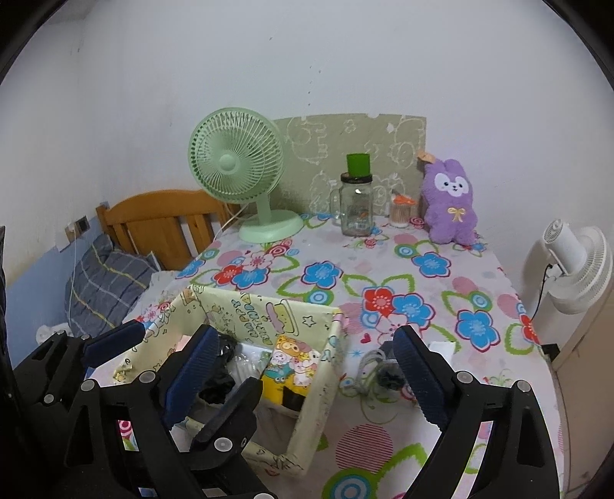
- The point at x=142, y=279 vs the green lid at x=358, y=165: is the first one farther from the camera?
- Yes.
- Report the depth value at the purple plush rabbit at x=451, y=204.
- 444mm.
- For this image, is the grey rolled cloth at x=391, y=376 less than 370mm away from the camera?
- Yes.
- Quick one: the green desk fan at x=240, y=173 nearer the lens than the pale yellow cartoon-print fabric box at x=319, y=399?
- No.
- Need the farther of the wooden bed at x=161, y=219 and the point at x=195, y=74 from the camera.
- The wooden bed at x=161, y=219.
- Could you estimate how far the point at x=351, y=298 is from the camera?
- 369mm.
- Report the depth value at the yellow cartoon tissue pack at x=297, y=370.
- 205mm.
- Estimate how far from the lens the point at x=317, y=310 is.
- 225mm.
